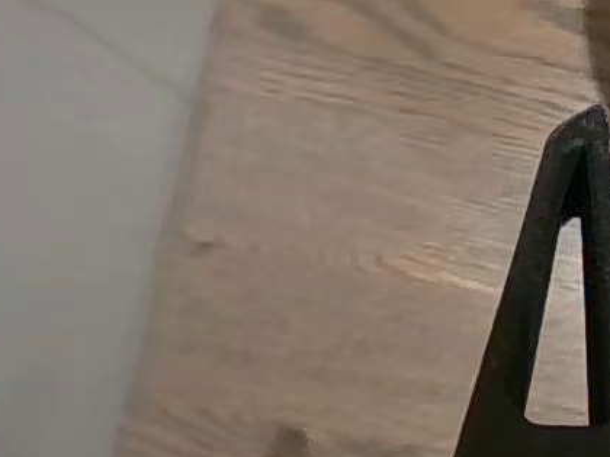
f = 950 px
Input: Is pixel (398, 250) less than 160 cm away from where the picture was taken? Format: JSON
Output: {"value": true}
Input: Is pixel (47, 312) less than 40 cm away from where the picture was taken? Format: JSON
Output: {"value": false}
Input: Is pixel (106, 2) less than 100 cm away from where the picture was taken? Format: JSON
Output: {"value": true}
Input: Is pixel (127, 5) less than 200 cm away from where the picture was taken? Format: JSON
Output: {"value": true}
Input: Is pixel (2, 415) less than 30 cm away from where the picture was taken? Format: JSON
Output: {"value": false}
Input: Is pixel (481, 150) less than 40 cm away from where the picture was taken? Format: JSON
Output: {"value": false}
